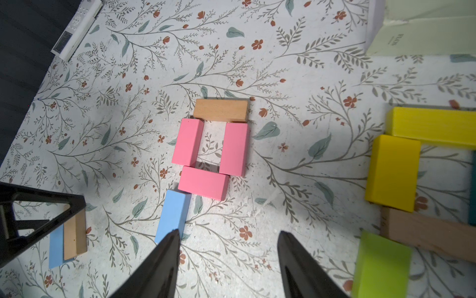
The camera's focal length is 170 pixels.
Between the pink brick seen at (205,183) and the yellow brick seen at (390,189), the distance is 18.2 centimeters.
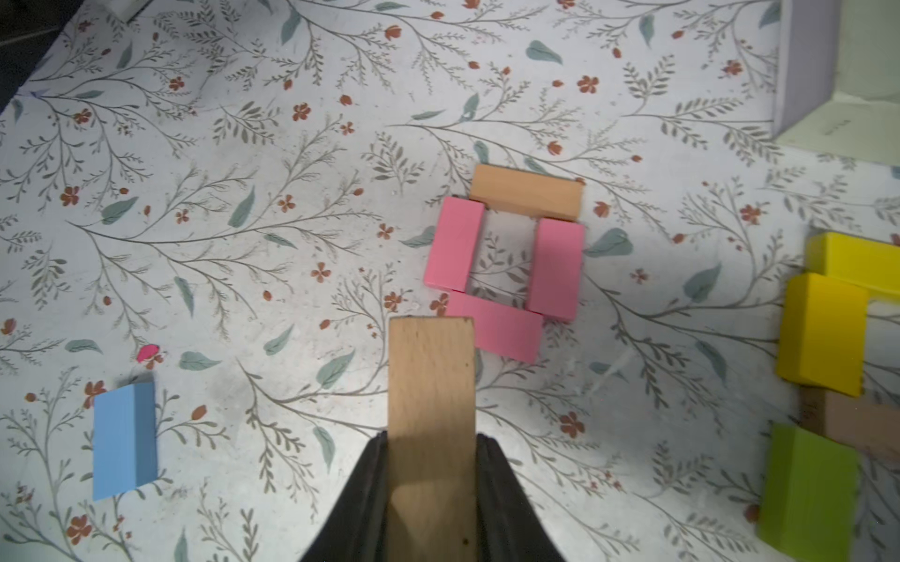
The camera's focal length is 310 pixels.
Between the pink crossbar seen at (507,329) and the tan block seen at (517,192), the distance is 8.9 centimeters.
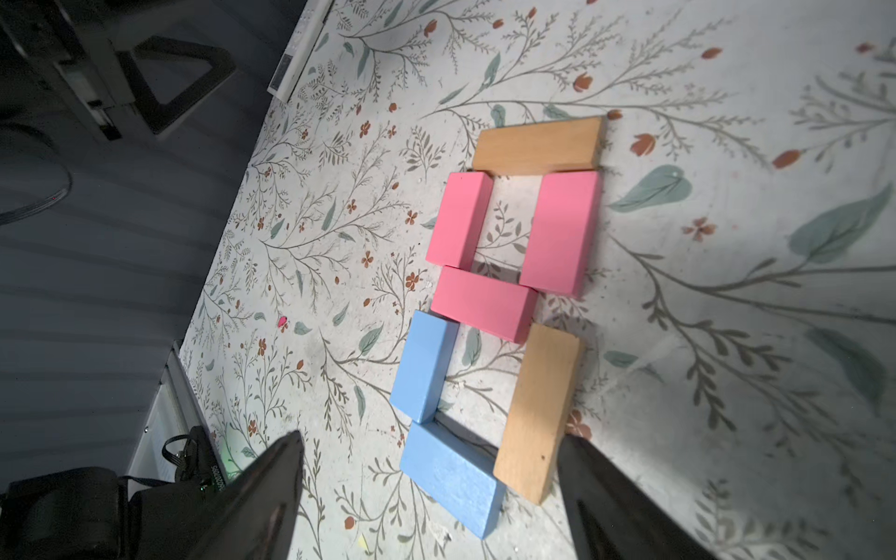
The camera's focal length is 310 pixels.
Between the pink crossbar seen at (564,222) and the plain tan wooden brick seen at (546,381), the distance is 7.6 centimeters.
